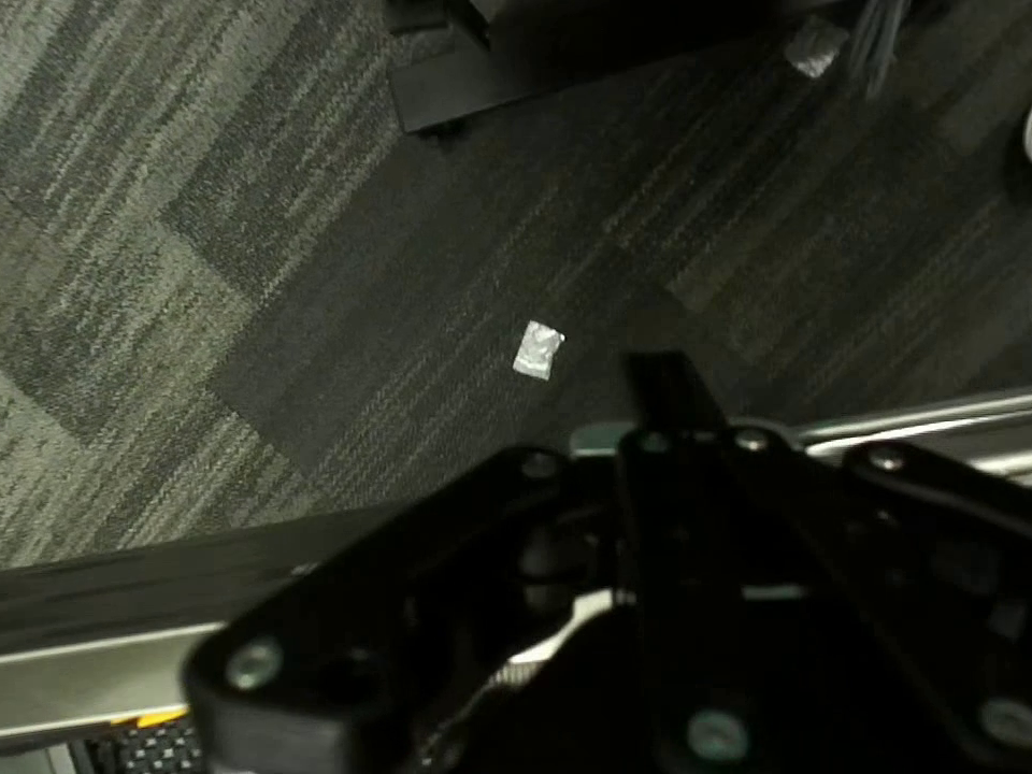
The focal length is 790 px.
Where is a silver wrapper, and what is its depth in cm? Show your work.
Position in the image: (538, 350)
Edge pixels: (528, 376), (548, 325)
Apparent span = sqrt((548 - 528)^2 + (376 - 325)^2) = 55 px
Physical span ≈ 7.1 cm
Depth = focal length * physical span / apparent span = 790 * 7.1 / 55 = 102.0 cm
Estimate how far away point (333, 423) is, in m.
1.08
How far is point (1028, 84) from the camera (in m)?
0.88
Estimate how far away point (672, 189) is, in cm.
96.5
